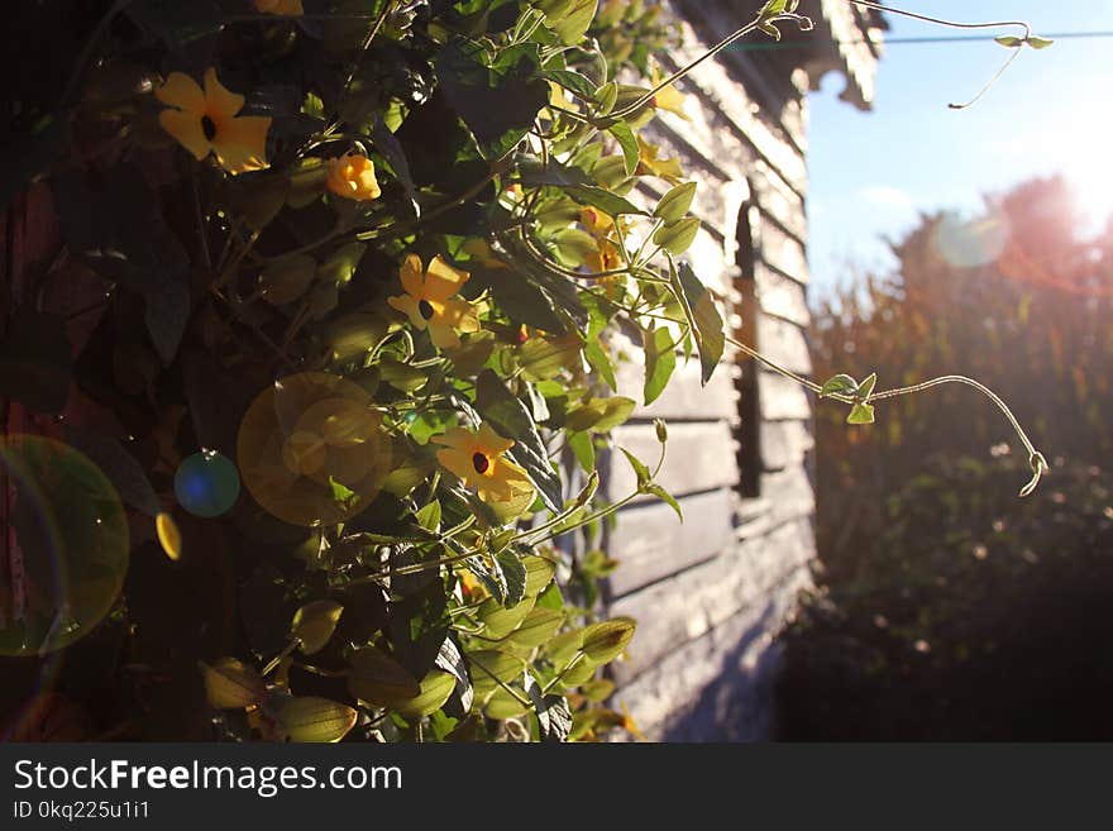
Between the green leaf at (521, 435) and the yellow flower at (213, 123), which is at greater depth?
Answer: green leaf
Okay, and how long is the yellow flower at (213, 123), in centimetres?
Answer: 4.0
